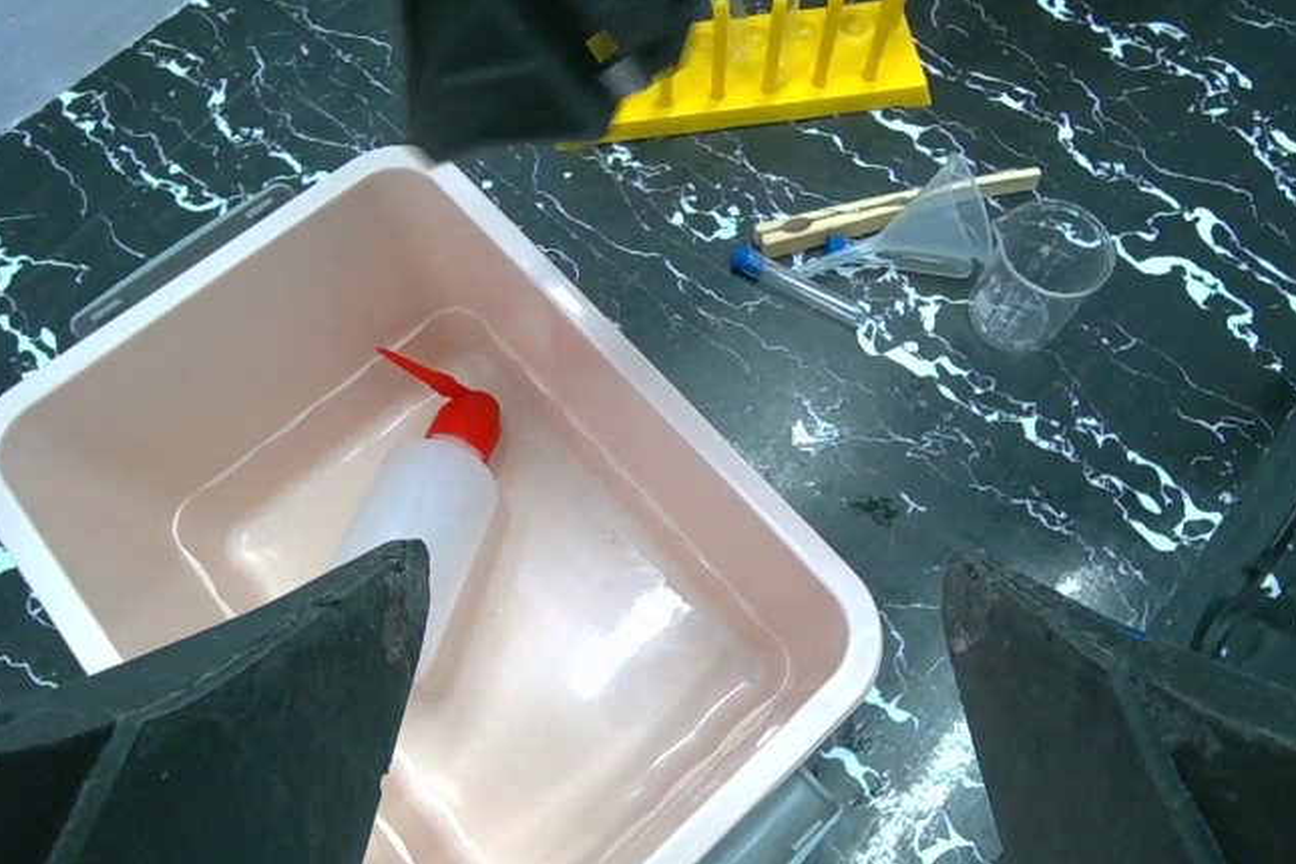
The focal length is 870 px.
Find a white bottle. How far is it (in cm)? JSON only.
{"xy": [430, 503], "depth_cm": 41.0}
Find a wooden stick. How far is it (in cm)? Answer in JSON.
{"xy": [784, 236], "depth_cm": 50.1}
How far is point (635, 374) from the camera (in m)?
0.32
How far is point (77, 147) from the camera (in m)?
0.53
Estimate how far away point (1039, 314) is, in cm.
44.6
